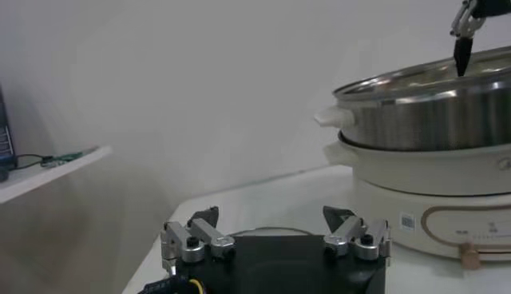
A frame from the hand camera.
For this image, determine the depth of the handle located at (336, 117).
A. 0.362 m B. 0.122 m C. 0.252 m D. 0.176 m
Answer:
A.
